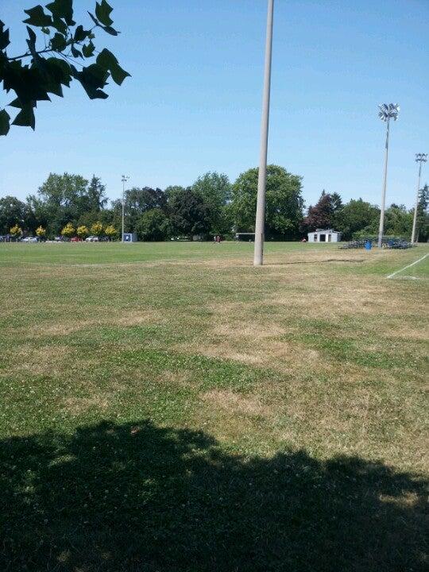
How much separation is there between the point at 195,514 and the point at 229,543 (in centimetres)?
40

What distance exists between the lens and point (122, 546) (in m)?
3.03

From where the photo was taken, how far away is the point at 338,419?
5.07 m

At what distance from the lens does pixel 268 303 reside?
1253 cm

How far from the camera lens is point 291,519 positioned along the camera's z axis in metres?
3.32

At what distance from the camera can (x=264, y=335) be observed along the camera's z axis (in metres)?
8.88

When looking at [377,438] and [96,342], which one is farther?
[96,342]

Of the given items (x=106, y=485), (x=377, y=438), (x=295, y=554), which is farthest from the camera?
(x=377, y=438)

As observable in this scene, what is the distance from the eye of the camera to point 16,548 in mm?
3004

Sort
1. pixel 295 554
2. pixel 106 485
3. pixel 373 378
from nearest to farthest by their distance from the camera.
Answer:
pixel 295 554 < pixel 106 485 < pixel 373 378

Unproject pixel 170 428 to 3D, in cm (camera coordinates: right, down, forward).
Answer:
(-48, 154, 477)

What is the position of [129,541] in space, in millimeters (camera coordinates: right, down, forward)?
(-591, 1785, 3084)

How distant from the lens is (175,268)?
23469 mm

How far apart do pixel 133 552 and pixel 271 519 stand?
3.39 feet

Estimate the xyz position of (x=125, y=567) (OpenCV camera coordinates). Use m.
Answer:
(-0.58, 1.82, 2.85)

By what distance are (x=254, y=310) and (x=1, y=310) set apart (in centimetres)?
647

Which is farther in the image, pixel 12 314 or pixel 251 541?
pixel 12 314

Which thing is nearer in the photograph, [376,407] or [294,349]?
[376,407]

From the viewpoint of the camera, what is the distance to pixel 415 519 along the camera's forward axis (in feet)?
10.9

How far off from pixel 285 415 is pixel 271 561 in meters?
2.30

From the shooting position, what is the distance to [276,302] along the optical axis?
12.8m

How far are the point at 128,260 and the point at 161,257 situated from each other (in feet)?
15.8

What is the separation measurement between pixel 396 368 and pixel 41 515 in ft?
18.2
